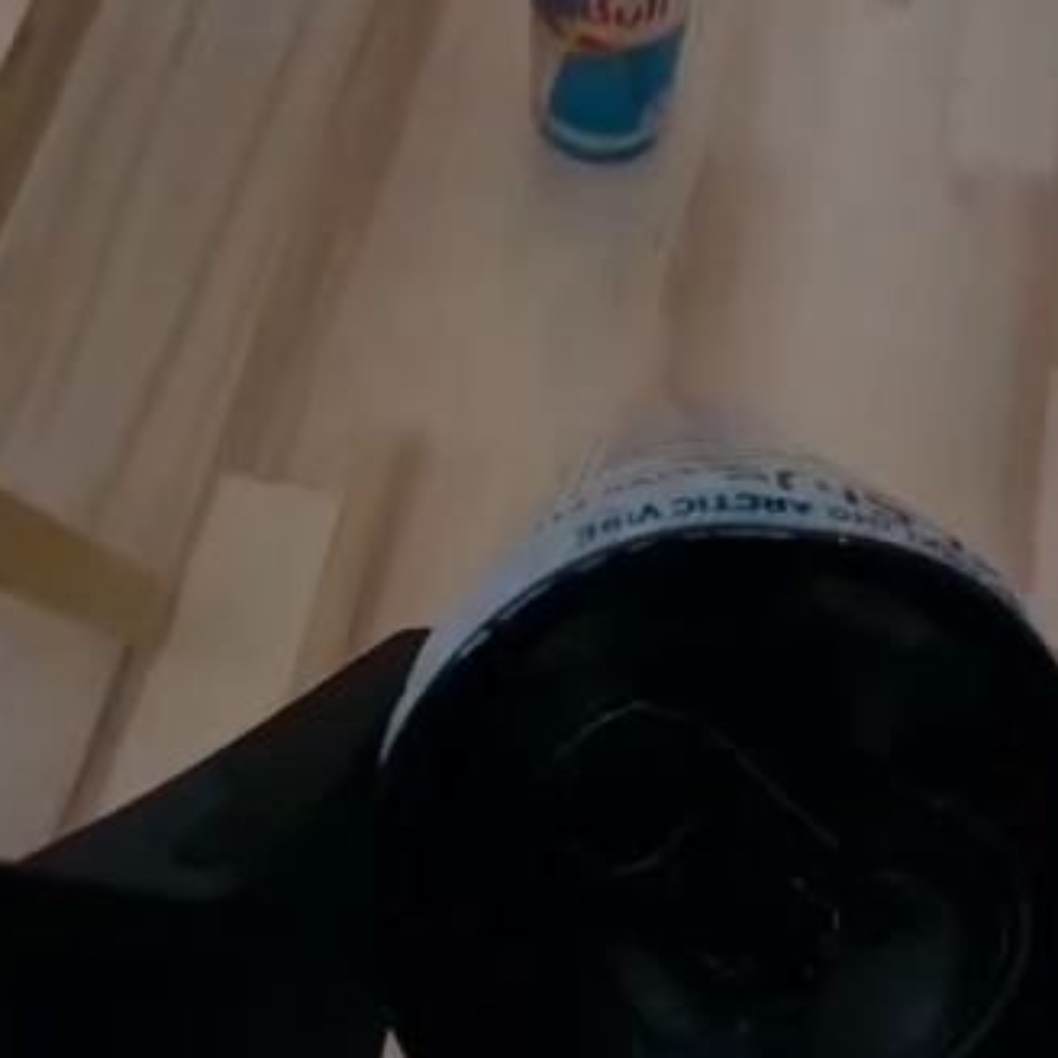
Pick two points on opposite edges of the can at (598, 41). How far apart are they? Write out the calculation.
Real span ≈ 4.9 cm
Edges: (533, 41), (685, 41)
Apparent span = 685 - 533 = 152 px
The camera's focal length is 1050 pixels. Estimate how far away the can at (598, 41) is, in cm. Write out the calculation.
Distance from the camera = focal length * real span / apparent span = 1050 * 4.9 / 152 = 33.8 cm
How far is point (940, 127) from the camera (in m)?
0.407
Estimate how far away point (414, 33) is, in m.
0.400
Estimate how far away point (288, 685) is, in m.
0.327
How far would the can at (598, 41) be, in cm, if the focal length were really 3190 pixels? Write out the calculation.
Distance from the camera = focal length * real span / apparent span = 3190 * 4.9 / 152 = 102.8 cm
